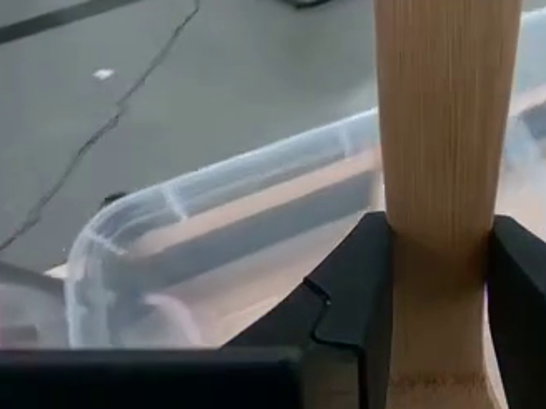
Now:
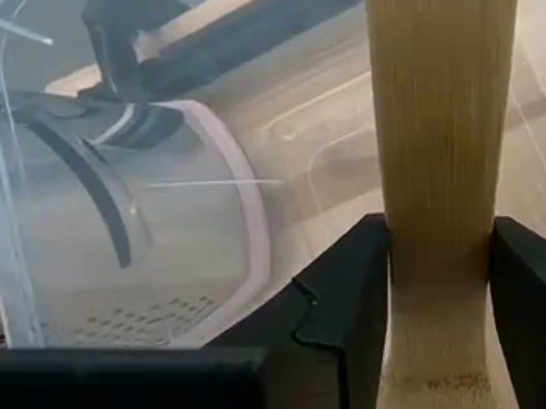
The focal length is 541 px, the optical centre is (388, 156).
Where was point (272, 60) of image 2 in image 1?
[241, 267]
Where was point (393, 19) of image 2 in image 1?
moved
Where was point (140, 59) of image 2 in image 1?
[135, 258]
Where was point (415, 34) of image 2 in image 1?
moved
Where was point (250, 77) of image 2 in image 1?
[221, 279]
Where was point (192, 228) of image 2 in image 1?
hidden
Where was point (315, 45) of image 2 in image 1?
[276, 259]
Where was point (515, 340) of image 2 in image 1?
on the gripper
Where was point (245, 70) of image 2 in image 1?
[218, 273]
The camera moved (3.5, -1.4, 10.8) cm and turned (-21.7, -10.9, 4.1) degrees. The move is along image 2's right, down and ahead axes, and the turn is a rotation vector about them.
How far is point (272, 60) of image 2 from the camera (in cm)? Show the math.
Same point in image 1: (241, 267)
Lens distortion: small
Without the rotation = (241, 267) rotated by (21.7, 10.9, -4.1) degrees = (350, 65)
Disparity in x = 350 - 272 = 78 px
Pixels from centre = 350 - 388 = -38 px
Depth = (focal length · move right - pixels from centre · move ahead) / disparity = (541 · 3.5 - (-38) · 10.8) / 78 = (1893.5 - (-410.4)) / 78 = 2303.9 / 78 = 29.5 cm
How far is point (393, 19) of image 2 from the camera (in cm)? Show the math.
Same point in image 1: it moved, so can't triangulate
Estimated depth ≈ 7.8 cm
